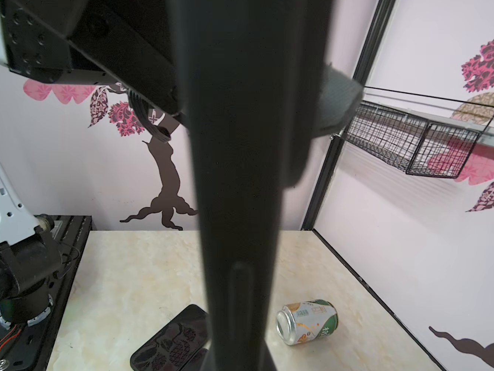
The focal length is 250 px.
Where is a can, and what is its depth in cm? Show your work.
Pixel: (306, 320)
Endpoints: (276, 327), (337, 314)
Span in pixels = √((337 - 276)² + (327 - 314)²) = 62 px
Real span ≈ 12.2 cm
Depth = focal length × real span / span in pixels = 250 × 12.2 / 62 = 49.2 cm
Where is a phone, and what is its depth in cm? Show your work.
Pixel: (162, 355)
Endpoints: (160, 330), (187, 361)
Span in pixels = √((187 - 160)² + (361 - 330)²) = 41 px
Real span ≈ 7.0 cm
Depth = focal length × real span / span in pixels = 250 × 7.0 / 41 = 42.7 cm
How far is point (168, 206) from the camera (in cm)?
76.7
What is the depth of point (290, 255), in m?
0.739
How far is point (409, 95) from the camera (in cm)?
61.0
